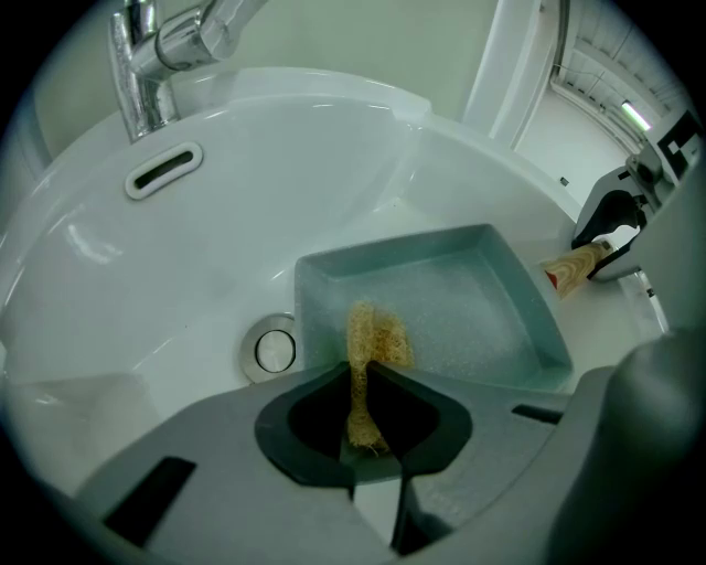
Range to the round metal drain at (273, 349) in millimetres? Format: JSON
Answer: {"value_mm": 123}
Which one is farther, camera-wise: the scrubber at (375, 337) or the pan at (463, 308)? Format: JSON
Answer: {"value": "pan"}
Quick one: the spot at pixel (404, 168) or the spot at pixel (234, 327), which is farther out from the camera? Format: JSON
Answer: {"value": "spot at pixel (404, 168)"}
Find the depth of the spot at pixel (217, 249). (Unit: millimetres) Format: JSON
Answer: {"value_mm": 108}
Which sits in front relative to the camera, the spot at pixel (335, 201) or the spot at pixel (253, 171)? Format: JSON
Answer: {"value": "spot at pixel (253, 171)"}
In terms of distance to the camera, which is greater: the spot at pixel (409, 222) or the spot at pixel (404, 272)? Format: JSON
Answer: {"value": "spot at pixel (409, 222)"}
